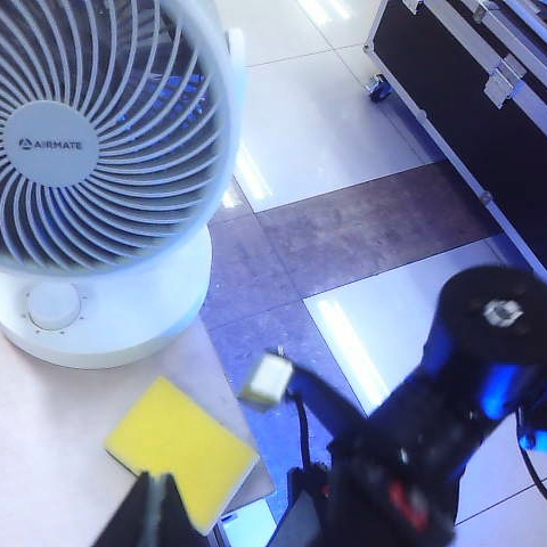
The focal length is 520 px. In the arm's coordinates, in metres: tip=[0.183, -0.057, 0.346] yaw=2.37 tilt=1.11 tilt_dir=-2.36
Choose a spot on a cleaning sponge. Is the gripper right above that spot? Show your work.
Cleaning sponge: pixel (179, 450)
Where the gripper would land: below the picture
Offset right in the picture: about -0.001 m
Offset up in the picture: about 0.090 m
Picture right, in the arm's axes = (cos(yaw), sin(yaw)) = (cos(2.37), sin(2.37)) = (-0.717, 0.697)
Picture up, in the arm's axes = (-sin(yaw), cos(yaw)) = (-0.697, -0.717)
Move = offset right * picture right + offset up * picture up = -0.001 * (-0.717, 0.697) + 0.090 * (-0.697, -0.717) = (-0.062, -0.065) m
Goal = tip + move = (0.183, -0.057) + (-0.062, -0.065) = (0.121, -0.122) m
Distance to move = sqrt((-0.062)^2 + (-0.065)^2) = 0.090 m
Lined up (within 0.02 m)? 0.090 >= 0.02, so no
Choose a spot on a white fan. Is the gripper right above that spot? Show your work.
White fan: pixel (49, 149)
Where the gripper would land: below the picture
Offset right in the picture: about -0.070 m
Offset up in the picture: about 0.176 m
Picture right, in the arm's axes = (cos(yaw), sin(yaw)) = (cos(2.37), sin(2.37)) = (-0.717, 0.697)
Picture up, in the arm's axes = (-sin(yaw), cos(yaw)) = (-0.697, -0.717)
Move = offset right * picture right + offset up * picture up = -0.070 * (-0.717, 0.697) + 0.176 * (-0.697, -0.717) = (-0.072, -0.175) m
Goal = tip + move = (0.183, -0.057) + (-0.072, -0.175) = (0.111, -0.232) m
Distance to move = sqrt((-0.072)^2 + (-0.175)^2) = 0.189 m
Lined up (within 0.02 m)? 0.189 >= 0.02, so no
